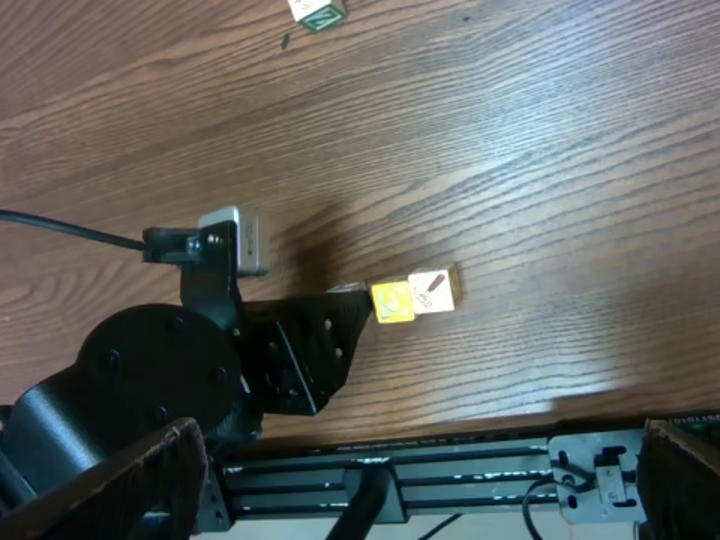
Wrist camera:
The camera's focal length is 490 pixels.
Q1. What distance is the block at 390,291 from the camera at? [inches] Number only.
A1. 14.2

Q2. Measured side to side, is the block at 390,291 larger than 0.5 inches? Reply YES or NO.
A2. YES.

